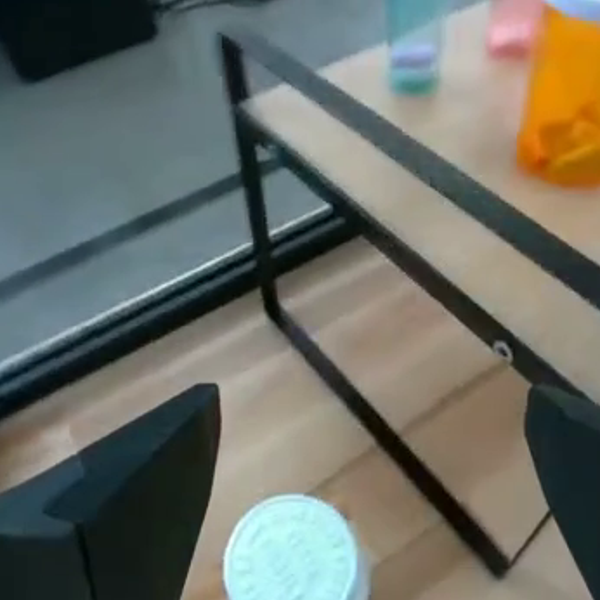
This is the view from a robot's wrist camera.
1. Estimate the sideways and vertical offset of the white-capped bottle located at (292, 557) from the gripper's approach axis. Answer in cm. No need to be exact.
2 left, 7 down
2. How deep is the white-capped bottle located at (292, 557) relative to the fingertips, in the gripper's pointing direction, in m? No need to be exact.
0.04
